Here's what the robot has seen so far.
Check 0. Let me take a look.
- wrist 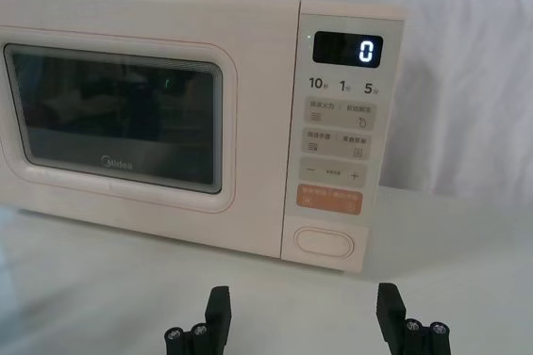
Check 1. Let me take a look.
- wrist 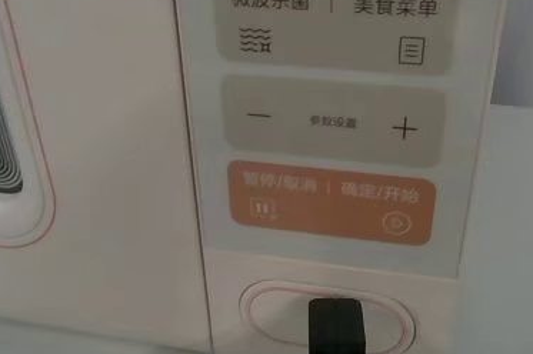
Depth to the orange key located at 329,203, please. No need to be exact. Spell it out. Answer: One hundred sixty millimetres
